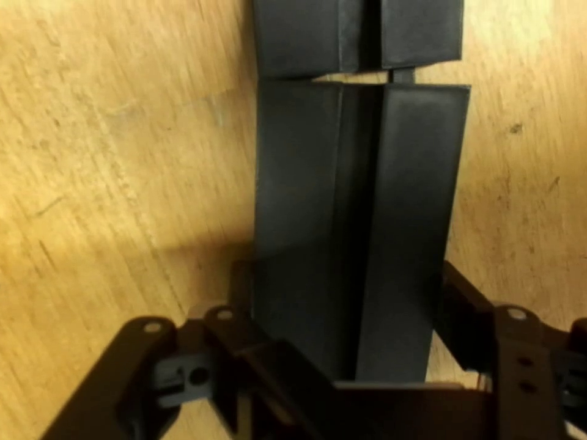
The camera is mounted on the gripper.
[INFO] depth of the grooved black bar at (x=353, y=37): 13.7 cm
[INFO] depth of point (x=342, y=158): 14.3 cm
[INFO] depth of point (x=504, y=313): 12.7 cm
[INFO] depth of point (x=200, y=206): 16.1 cm
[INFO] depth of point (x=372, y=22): 13.5 cm
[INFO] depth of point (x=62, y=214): 15.5 cm
